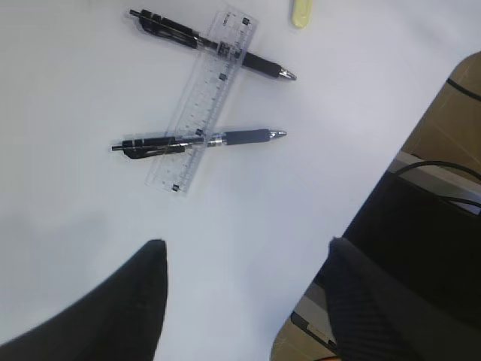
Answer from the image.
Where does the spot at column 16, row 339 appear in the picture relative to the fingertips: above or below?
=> below
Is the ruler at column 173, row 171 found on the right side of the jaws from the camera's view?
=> nope
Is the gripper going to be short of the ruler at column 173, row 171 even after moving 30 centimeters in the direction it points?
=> nope
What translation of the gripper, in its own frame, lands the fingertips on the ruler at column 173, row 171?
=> left 6.1 centimeters, down 4.3 centimeters, forward 19.3 centimeters
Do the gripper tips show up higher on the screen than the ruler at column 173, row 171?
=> nope
